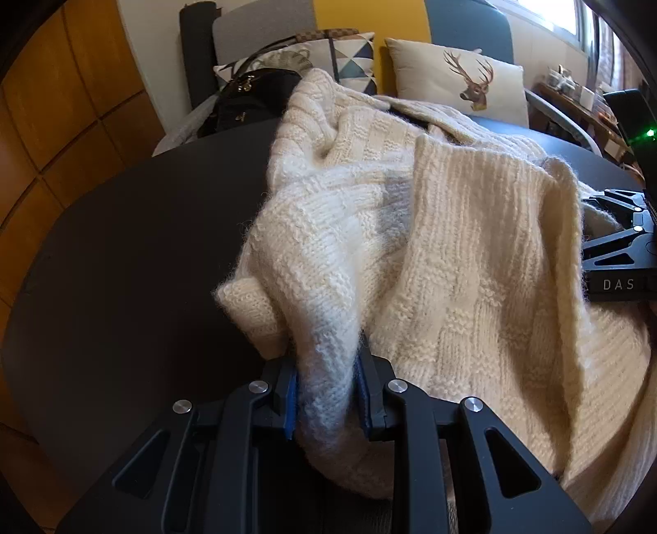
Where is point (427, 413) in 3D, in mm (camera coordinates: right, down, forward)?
(29, 40, 60)

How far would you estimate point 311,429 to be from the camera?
85mm

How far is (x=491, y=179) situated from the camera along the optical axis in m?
0.10

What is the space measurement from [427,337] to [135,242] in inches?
10.78

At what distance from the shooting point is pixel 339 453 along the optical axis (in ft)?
0.28

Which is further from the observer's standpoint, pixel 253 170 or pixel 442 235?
pixel 253 170

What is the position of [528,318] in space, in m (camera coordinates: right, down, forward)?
(0.102, 0.022, 0.095)

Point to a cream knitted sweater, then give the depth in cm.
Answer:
(452, 255), 10.9 cm

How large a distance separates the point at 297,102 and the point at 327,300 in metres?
0.18

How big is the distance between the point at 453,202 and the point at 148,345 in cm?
21.0

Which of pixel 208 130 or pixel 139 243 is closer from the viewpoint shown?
pixel 139 243

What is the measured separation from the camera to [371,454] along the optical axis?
8.4 cm

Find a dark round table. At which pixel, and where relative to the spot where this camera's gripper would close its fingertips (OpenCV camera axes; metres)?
[123, 267], offset (-0.197, -0.041, 0.060)

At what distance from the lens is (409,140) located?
0.639ft

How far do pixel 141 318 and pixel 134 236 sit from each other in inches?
4.66

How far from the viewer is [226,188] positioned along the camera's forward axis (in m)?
0.23

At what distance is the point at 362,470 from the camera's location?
0.274ft

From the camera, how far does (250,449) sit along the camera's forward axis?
0.160 ft

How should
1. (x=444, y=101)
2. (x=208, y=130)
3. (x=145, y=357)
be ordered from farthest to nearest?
(x=208, y=130), (x=444, y=101), (x=145, y=357)
